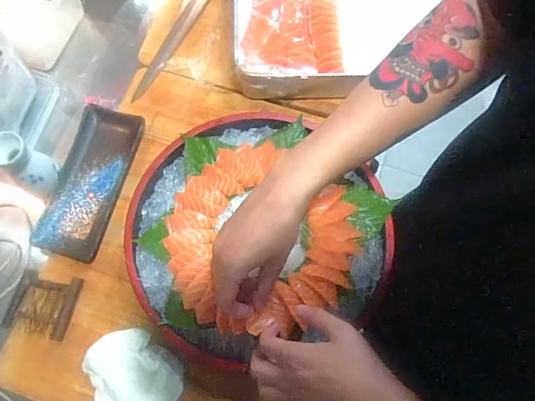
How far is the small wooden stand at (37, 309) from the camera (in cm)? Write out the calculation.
Opposite edges: (12, 295), (74, 311)
True size ≈ 8.3 cm
Size in the image = √((74 - 12)² + (311 - 295)²) = 64 px
Focal length ≈ 390 px
Depth = focal length · true size / size in the image = 390 · 8.3 / 64 = 50.6 cm
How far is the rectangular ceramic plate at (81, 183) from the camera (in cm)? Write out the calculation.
Opposite edges: (118, 111), (61, 256)
True size ≈ 21.6 cm
Size in the image = √((118 - 61)² + (256 - 111)²) = 156 px
Depth = focal length · true size / size in the image = 390 · 21.6 / 156 = 54.0 cm
